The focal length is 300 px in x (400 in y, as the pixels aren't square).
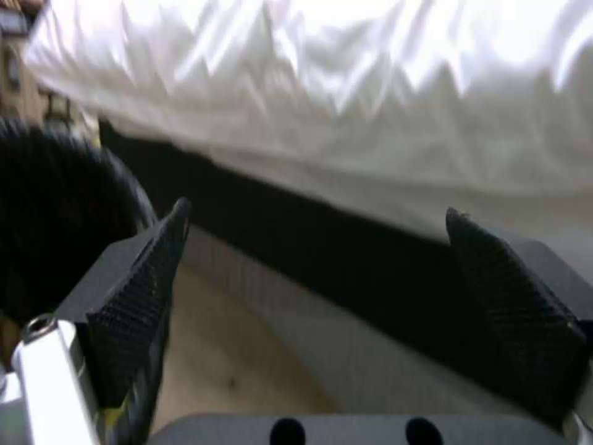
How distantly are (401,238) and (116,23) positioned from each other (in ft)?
1.718

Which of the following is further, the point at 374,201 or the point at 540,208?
the point at 374,201

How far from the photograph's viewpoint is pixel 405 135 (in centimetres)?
29.3

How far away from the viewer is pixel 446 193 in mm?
291

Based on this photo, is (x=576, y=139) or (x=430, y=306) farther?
(x=430, y=306)

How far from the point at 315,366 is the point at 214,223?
0.932 ft

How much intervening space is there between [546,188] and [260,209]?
1.222 feet

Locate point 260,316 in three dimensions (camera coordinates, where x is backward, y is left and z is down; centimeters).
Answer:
(-70.5, 8.7, 16.7)

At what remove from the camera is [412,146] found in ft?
0.958

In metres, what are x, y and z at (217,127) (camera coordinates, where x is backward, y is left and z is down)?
(-0.442, 0.119, -0.104)

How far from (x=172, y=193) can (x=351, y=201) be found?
1.420ft

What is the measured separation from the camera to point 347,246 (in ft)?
1.381

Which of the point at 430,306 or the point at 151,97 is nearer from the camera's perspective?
the point at 430,306

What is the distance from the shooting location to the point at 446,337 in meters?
0.369

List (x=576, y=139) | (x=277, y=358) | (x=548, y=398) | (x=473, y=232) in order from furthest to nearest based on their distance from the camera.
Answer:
(x=277, y=358) > (x=576, y=139) > (x=473, y=232) > (x=548, y=398)

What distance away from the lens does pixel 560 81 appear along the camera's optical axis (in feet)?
0.738

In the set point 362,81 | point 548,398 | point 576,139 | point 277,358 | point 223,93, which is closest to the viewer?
point 548,398

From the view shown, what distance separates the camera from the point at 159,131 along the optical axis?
50.6 cm

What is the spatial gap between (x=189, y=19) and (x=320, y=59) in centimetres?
22.5

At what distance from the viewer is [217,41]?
0.412 m

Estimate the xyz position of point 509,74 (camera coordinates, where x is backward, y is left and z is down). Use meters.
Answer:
(-0.240, -0.171, -0.089)

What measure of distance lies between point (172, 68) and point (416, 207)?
1.245 ft

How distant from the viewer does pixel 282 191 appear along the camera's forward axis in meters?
0.465
